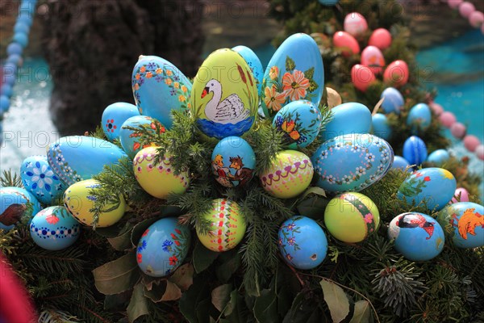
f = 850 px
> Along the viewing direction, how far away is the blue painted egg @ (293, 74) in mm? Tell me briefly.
Looks like 899mm.
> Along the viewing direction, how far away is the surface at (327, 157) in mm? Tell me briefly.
Looks like 867mm.
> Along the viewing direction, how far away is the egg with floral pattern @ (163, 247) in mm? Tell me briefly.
Looks like 824mm.
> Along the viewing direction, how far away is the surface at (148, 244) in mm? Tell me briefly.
Looks like 827mm.
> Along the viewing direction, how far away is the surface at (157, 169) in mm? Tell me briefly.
Looks like 819mm.
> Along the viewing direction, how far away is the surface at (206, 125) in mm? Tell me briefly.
Looks like 837mm.
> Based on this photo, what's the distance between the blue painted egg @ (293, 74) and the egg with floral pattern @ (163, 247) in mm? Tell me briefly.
Best guess: 230mm.
